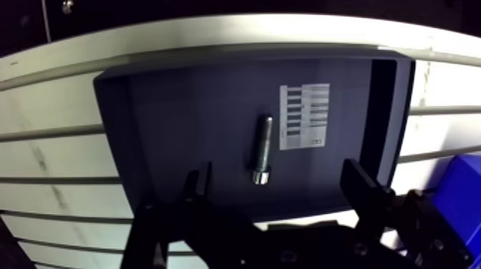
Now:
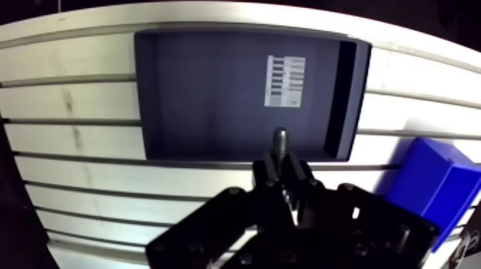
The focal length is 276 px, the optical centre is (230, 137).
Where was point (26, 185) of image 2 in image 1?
[19, 242]
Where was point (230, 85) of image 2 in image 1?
[233, 129]
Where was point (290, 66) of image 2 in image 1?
[311, 96]
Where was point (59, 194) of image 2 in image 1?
[54, 251]
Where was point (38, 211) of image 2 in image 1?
[36, 265]
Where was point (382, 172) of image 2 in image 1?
hidden
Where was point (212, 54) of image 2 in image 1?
[204, 91]
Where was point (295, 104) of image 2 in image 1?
[318, 143]
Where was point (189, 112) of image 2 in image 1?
[184, 166]
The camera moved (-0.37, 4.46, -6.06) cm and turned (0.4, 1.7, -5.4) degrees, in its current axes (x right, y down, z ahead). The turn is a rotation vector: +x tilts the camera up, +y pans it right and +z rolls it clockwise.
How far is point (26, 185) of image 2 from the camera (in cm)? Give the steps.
In image 1: (19, 242)
Lens distortion: too large to triangulate
Depth ≈ 32.2 cm
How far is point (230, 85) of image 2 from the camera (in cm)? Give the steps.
In image 1: (233, 129)
Lens distortion: small
With the camera's turn undone = (233, 129) rotated by (-0.4, -1.7, 5.4) degrees = (225, 131)
Shift in y = 131 - 85 = 46 px
Pixels from centre = 131 - 137 = -6 px
Depth = (focal length · move down - pixels from centre · move ahead) / shift = (276 · 4.46 - (-6) · (-6.06)) / 46 = (1230.96 - 36.36) / 46 = 1194.6 / 46 = 26.0 cm
